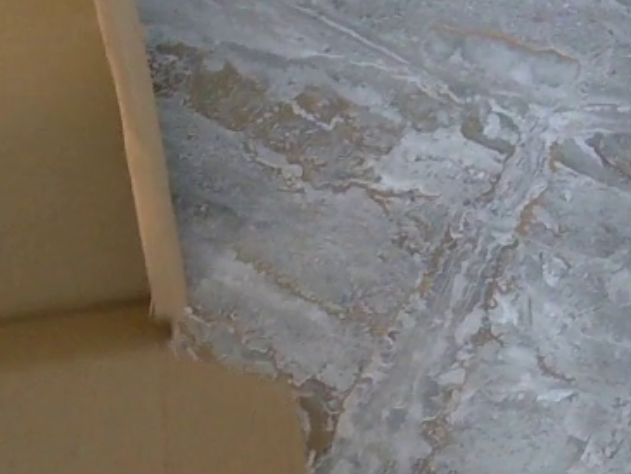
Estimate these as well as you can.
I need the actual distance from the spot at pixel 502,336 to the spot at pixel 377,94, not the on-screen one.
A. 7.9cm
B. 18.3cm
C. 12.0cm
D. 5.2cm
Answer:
C. 12.0cm
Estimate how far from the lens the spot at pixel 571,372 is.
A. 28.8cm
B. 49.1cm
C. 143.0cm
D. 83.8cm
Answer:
A. 28.8cm
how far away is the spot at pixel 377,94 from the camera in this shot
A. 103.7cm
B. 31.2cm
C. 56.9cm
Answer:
B. 31.2cm
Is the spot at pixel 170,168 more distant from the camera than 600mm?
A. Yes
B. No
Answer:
B. No
